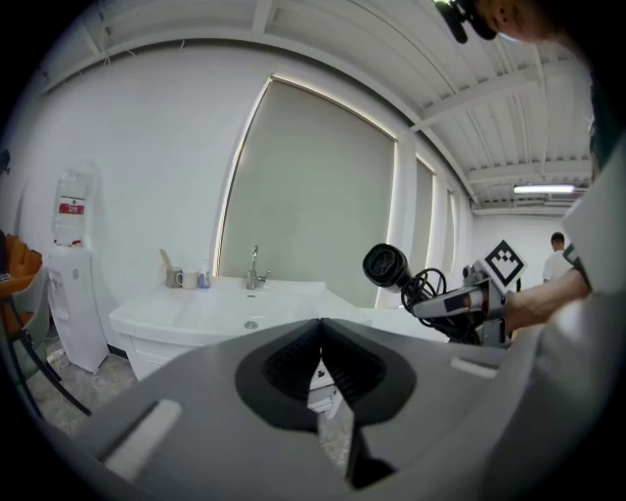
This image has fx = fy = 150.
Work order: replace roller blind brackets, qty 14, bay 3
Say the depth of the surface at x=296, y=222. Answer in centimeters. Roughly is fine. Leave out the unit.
106
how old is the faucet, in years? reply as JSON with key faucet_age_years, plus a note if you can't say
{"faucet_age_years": null, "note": "can't tell the age from a photo"}
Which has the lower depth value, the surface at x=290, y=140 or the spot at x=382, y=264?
spot at x=382, y=264
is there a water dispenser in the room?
Yes, on the left
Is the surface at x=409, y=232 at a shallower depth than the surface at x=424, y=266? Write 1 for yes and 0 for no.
1
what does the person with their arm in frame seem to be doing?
Handling a second gripper device near a sink
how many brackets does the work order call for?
The work order calls for 14 brackets.
